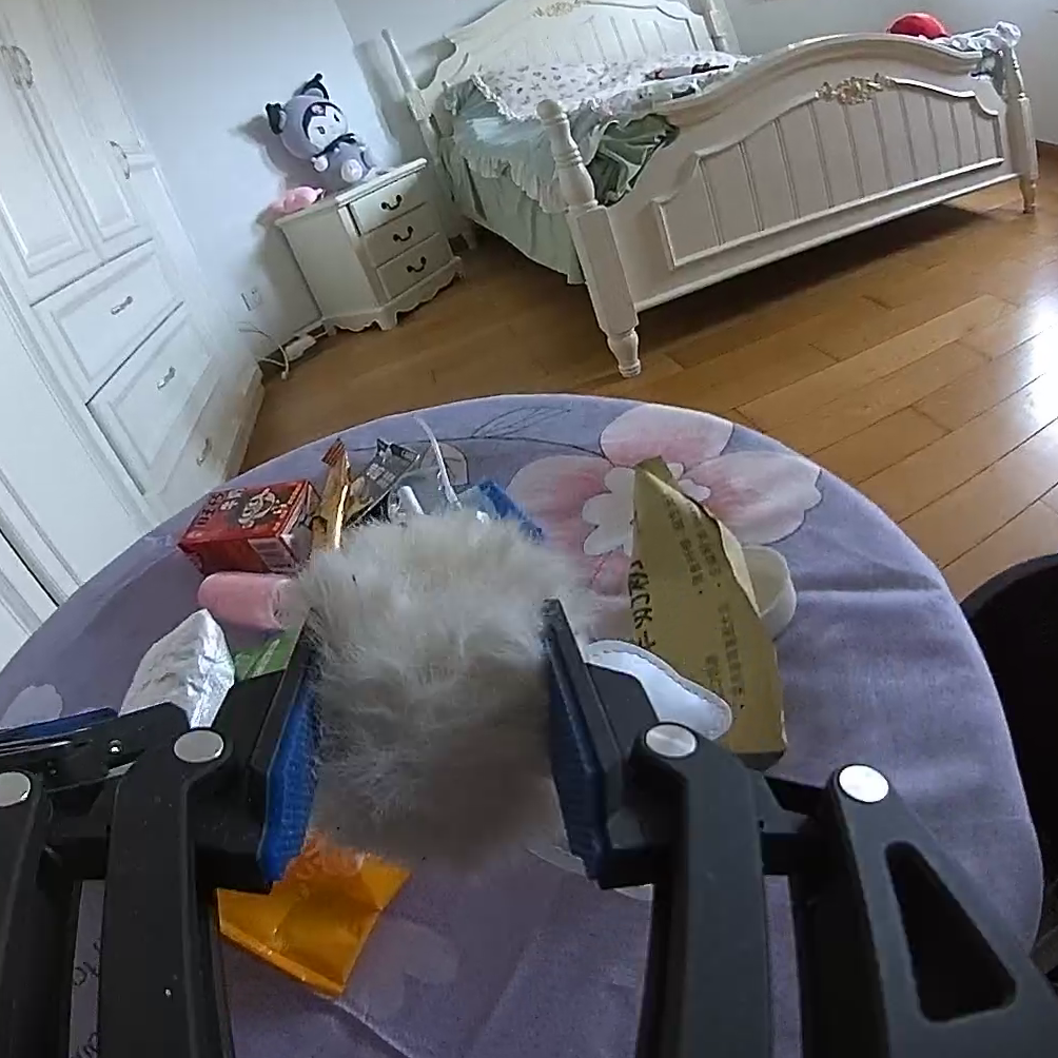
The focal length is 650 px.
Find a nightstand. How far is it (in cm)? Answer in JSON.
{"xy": [371, 248], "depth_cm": 257.1}
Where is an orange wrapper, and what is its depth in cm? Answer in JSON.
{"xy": [312, 923], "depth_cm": 17.4}
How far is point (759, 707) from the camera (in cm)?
17.0
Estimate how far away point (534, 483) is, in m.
0.349
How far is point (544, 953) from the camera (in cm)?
15.0
